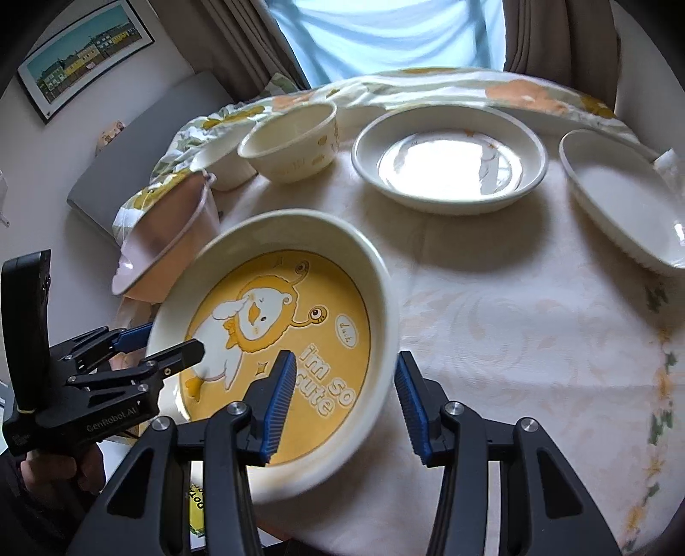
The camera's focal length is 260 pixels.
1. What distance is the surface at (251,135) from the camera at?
24.9 centimetres
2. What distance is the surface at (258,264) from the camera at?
19.6 centimetres
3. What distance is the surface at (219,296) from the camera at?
19.4 centimetres
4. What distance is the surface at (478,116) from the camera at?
20.3 centimetres
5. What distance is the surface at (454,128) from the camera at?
22.6 centimetres
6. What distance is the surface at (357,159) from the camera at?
20.3 centimetres
